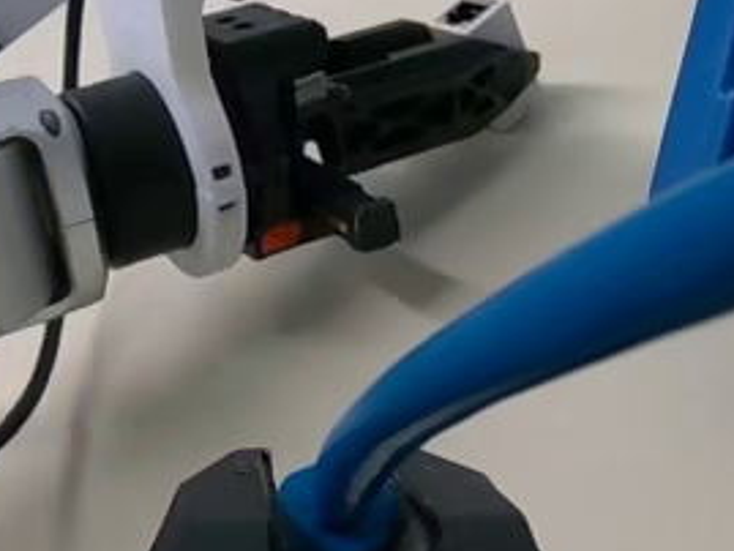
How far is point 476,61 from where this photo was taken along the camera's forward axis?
305 millimetres

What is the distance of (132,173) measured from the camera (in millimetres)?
257

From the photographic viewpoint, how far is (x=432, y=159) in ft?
1.14

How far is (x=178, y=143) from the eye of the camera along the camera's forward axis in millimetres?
256

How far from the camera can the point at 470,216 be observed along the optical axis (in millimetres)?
315

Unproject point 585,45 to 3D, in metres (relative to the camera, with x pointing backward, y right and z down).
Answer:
(-0.365, 0.068, -0.072)

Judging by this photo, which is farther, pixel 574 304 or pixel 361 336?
pixel 361 336

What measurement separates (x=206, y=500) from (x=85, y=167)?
0.19 m

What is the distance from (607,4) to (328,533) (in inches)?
12.88

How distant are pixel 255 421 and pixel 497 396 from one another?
22.7cm

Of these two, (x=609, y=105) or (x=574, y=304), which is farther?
(x=609, y=105)

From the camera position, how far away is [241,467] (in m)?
0.09

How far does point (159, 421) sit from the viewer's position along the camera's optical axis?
0.988 ft

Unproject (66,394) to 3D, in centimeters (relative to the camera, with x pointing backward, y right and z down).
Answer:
(-32.7, -9.3, 3.7)

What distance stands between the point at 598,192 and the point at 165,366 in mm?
131

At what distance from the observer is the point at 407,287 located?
0.992ft

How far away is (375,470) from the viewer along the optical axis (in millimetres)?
73

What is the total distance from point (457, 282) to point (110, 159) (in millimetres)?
98

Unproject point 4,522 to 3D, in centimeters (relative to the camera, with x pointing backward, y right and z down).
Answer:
(-29.2, -10.2, 7.0)

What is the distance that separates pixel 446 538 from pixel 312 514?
0.01m
